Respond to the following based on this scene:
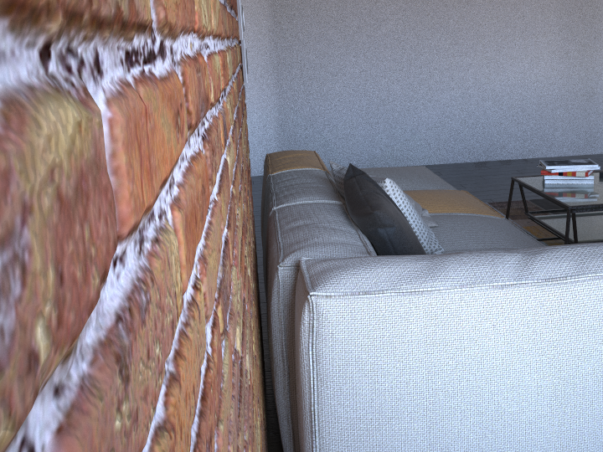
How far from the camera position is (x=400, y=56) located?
664 cm

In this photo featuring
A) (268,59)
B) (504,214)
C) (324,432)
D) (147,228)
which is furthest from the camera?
(268,59)

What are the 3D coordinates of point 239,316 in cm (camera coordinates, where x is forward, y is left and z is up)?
(97, 8, -12)

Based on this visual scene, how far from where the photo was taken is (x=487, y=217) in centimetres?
329

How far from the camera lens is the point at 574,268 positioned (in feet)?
5.63

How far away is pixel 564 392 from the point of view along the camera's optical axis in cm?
168

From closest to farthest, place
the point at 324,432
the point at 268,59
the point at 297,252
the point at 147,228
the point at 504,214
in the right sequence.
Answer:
the point at 147,228 < the point at 324,432 < the point at 297,252 < the point at 504,214 < the point at 268,59

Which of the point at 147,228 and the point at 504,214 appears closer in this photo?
the point at 147,228

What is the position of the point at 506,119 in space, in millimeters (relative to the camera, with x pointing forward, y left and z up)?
(6834, -1918, 1000)

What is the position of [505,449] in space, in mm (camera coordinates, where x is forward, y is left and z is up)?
(1700, -468, -512)

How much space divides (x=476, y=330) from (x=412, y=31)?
17.5 ft

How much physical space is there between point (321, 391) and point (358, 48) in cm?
531

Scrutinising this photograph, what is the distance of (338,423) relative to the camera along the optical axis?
1.70 metres

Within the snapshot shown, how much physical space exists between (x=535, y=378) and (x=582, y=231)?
218 cm

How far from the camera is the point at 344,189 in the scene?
250 centimetres

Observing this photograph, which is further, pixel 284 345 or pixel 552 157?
pixel 552 157

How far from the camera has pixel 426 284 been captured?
1.68 metres

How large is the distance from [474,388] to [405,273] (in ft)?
0.99

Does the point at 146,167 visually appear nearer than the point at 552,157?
Yes

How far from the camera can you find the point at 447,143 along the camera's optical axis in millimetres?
6854

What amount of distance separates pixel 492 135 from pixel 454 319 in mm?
5500

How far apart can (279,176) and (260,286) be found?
785 millimetres

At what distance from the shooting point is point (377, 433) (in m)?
1.69
